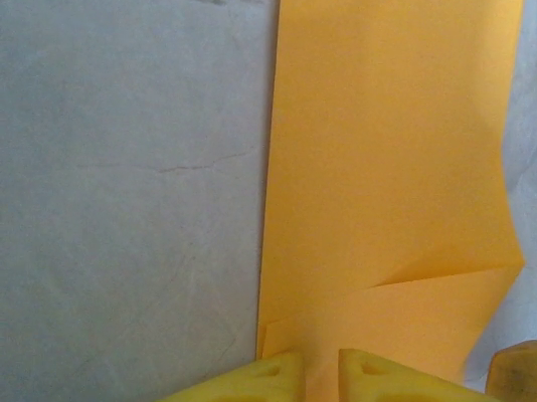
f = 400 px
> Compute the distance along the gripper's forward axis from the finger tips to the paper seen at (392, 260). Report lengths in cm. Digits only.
3
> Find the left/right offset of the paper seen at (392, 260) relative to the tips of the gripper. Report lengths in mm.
21 right
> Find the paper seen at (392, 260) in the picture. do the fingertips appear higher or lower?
lower
